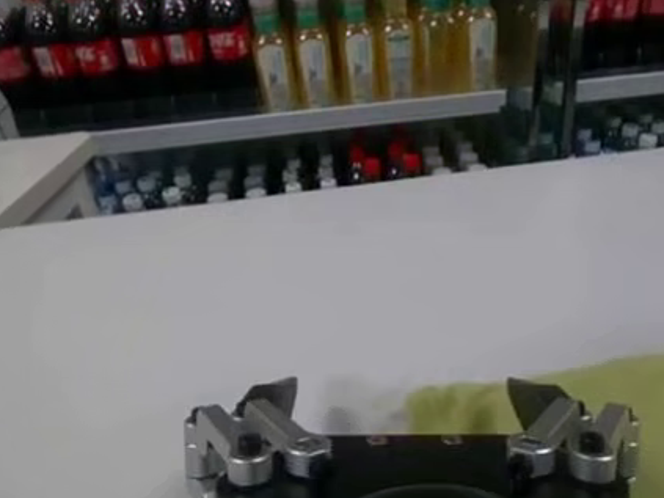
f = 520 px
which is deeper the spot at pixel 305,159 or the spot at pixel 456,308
spot at pixel 305,159
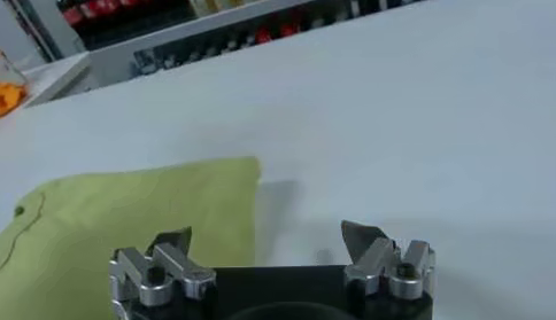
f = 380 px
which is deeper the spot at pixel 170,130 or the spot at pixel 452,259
spot at pixel 170,130
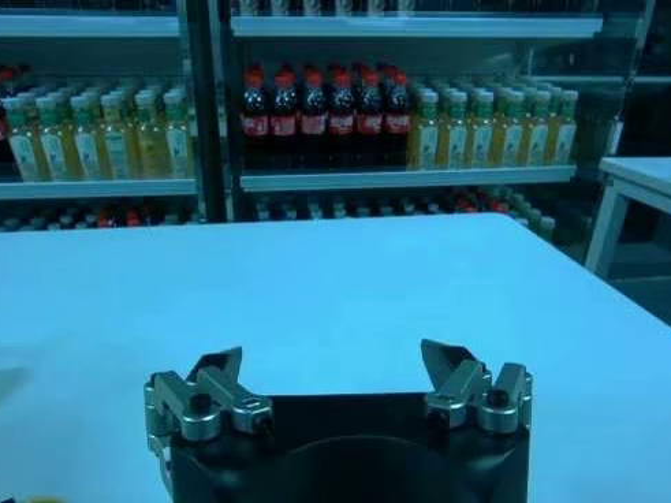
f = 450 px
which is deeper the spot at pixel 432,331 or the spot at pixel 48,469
spot at pixel 432,331
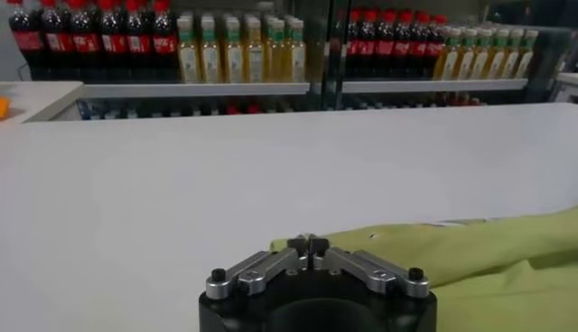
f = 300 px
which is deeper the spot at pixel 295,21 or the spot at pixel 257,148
spot at pixel 295,21
